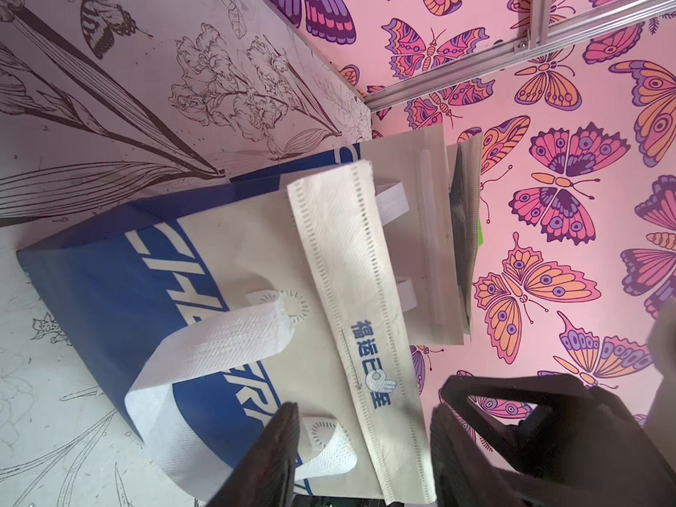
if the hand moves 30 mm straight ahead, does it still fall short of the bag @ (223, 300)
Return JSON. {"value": true}
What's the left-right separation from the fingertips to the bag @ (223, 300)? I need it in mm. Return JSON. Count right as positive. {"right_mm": -75}
